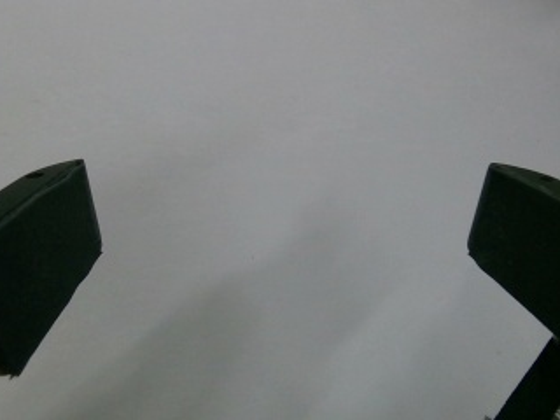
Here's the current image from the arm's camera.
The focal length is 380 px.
Please report the distance between the lens and the surface at x=265, y=184.
Options: 0.10 metres | 0.18 metres
Answer: 0.18 metres
Please report the distance between the lens and the surface at x=536, y=228.
Options: 0.03 metres | 0.15 metres | 0.32 metres | 0.07 metres
Answer: 0.07 metres
Please report the distance between the lens and the surface at x=426, y=391.
Options: 0.14 metres | 0.28 metres
Answer: 0.14 metres
Please report the distance between the lens and the surface at x=277, y=329.
Options: 0.21 metres | 0.07 metres | 0.10 metres | 0.14 metres
Answer: 0.14 metres
Please report the distance between the lens and the surface at x=161, y=256.
Options: 0.24 metres | 0.15 metres | 0.06 metres | 0.09 metres
Answer: 0.15 metres
